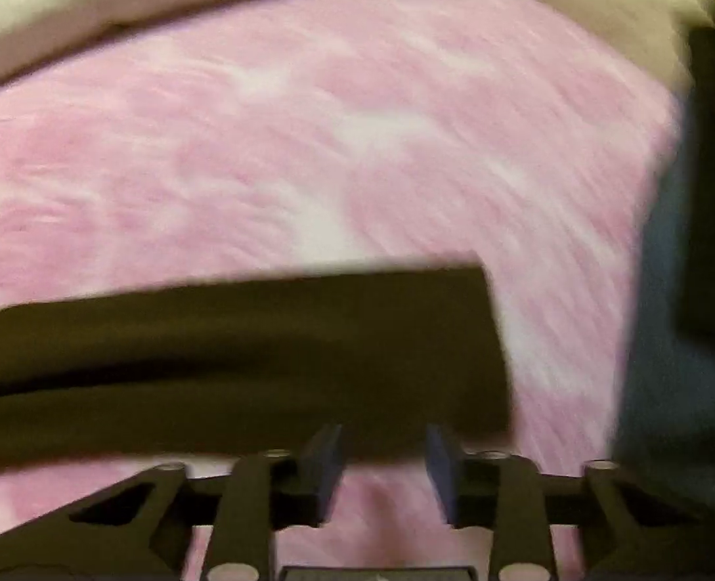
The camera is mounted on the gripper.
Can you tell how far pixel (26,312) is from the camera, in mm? 230
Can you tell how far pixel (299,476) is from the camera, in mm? 90
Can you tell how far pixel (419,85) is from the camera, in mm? 379
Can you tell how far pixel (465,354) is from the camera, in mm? 218
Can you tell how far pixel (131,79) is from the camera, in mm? 402
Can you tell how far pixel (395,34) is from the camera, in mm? 449
